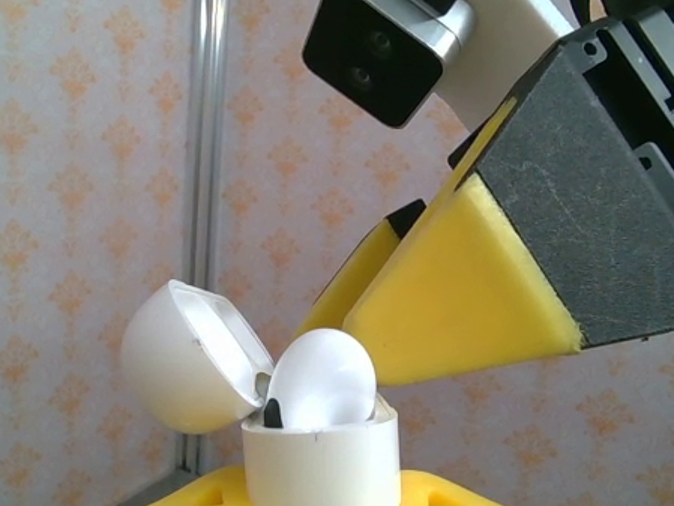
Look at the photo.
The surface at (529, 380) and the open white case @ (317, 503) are 25.7 inches apart.
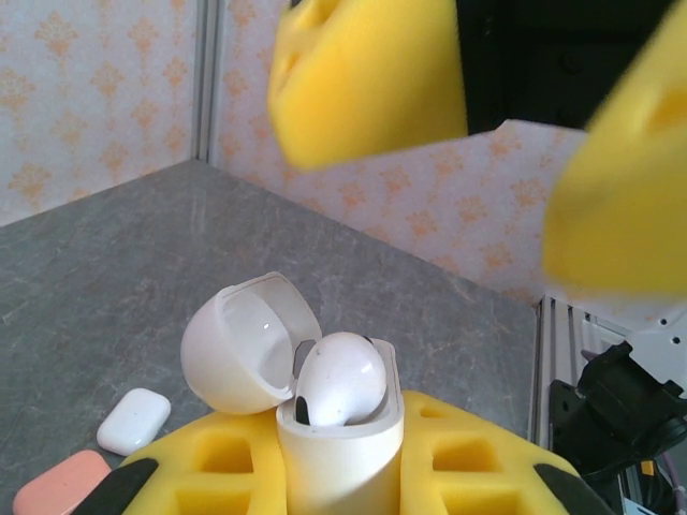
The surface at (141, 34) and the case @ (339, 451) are 30.5 inches apart.
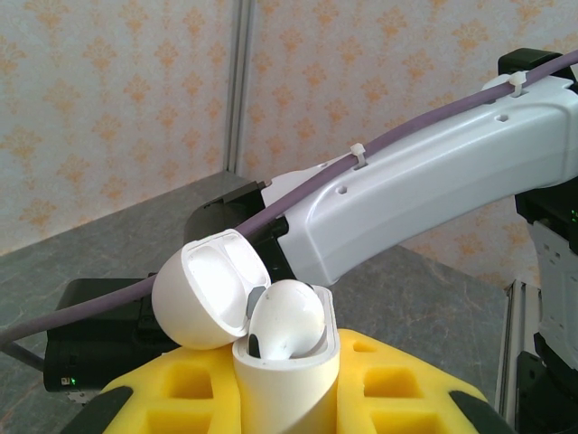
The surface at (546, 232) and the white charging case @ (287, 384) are 11.4 inches apart.
